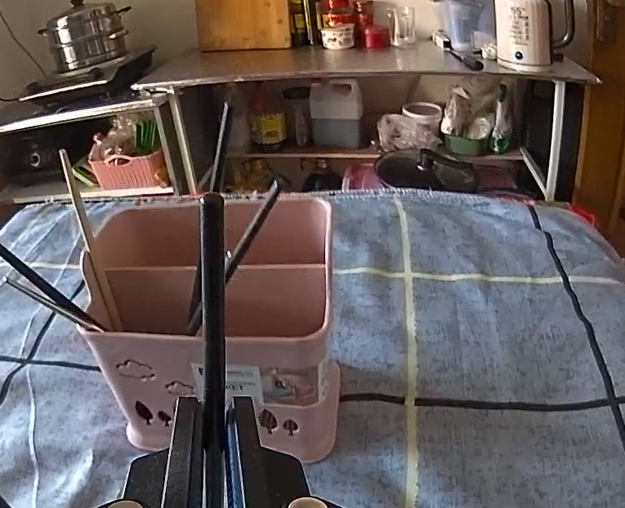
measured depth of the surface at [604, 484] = 0.264 meters
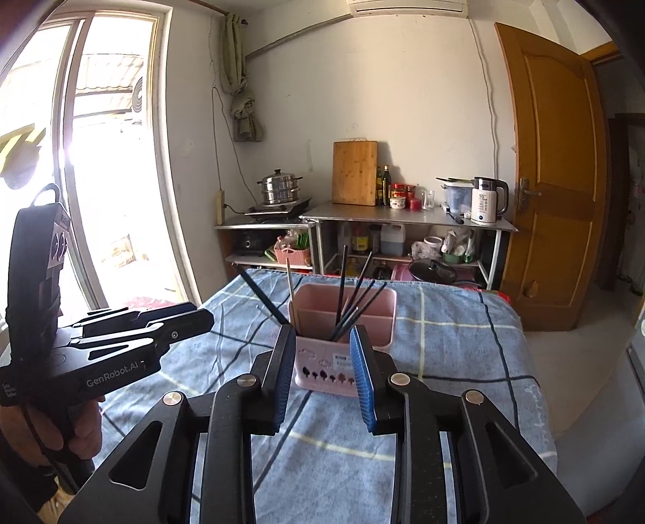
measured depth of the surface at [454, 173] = 1.364 meters
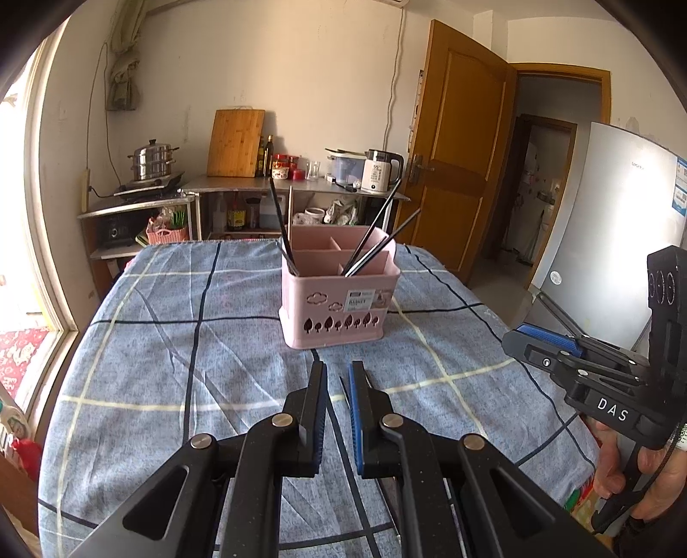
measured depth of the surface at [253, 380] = 0.291 meters
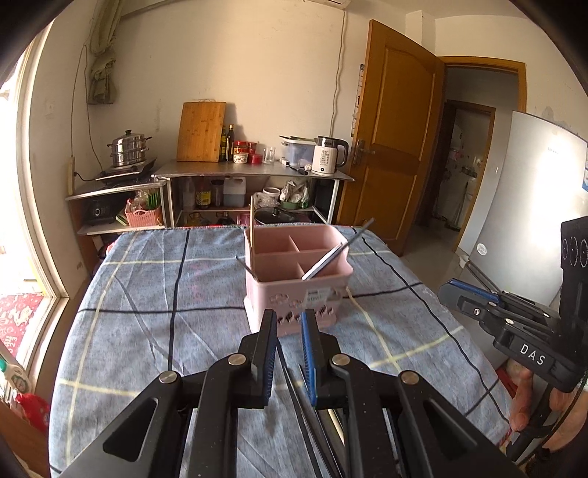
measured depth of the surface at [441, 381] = 0.269 meters
